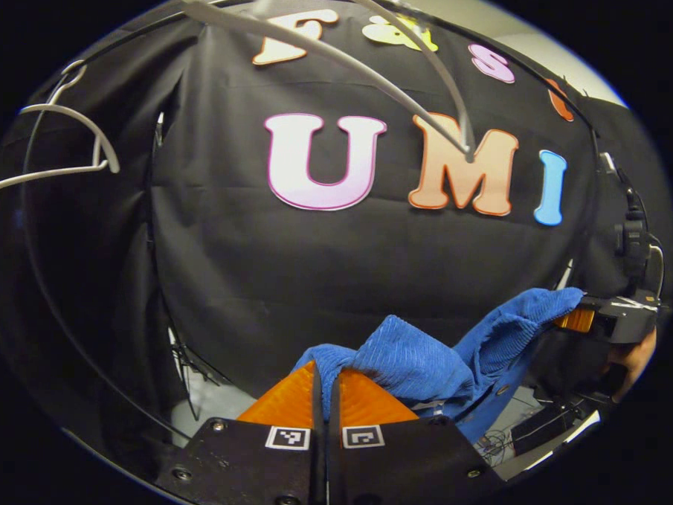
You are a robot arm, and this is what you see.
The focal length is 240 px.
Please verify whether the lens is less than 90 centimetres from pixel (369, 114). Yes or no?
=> yes
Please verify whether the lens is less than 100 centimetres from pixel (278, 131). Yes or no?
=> yes
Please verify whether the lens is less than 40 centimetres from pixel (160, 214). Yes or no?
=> no
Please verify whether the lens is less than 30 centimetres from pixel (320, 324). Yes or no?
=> no
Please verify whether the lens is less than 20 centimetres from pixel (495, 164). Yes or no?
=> no
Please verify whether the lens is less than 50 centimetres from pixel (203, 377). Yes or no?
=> no
